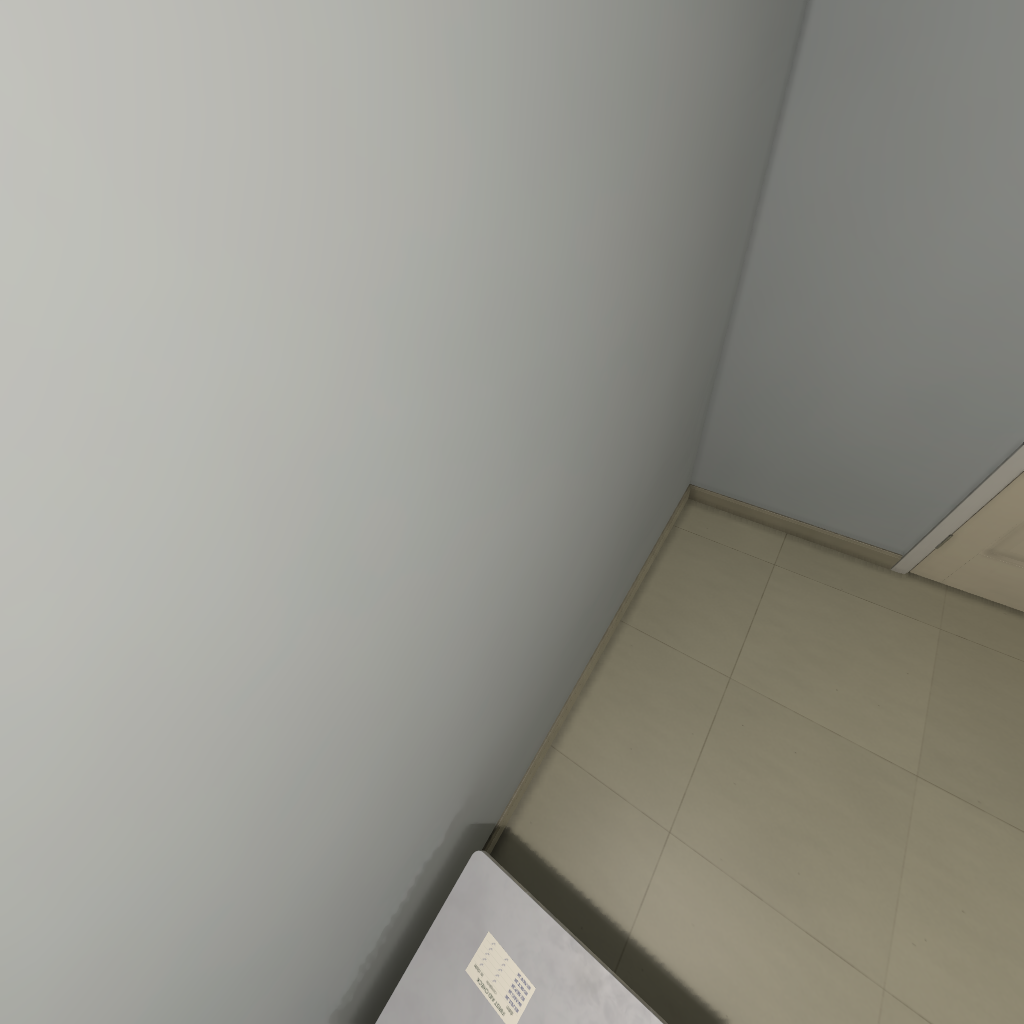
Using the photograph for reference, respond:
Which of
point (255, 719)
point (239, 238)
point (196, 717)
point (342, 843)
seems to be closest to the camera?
point (239, 238)

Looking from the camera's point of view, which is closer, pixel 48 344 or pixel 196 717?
pixel 48 344

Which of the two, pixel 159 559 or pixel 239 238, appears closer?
pixel 239 238

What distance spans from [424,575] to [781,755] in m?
1.648

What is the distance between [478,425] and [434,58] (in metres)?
0.313

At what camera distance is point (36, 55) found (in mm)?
178

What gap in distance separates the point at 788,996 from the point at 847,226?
7.021 feet

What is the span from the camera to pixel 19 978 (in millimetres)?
316

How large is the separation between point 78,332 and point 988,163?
1638 mm

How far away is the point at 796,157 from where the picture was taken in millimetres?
1113

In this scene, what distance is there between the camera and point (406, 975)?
2.901 ft

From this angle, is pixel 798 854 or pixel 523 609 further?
pixel 798 854

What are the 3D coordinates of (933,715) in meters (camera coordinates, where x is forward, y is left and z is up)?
(1.507, -1.508, -0.728)

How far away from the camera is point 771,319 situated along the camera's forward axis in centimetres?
142.2

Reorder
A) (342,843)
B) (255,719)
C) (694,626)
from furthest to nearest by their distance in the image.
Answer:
(694,626) → (342,843) → (255,719)

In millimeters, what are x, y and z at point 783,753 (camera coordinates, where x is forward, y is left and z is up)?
(1513, -975, -868)

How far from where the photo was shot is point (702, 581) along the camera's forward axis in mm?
1957

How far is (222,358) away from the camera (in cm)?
27.4

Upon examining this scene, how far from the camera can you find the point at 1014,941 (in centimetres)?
117.0

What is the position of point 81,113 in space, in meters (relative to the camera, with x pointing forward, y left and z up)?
(0.193, 0.197, 0.182)

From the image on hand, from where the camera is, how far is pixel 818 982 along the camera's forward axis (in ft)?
3.883

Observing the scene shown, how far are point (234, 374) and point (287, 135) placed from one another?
149mm

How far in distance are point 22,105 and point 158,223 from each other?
0.176 feet
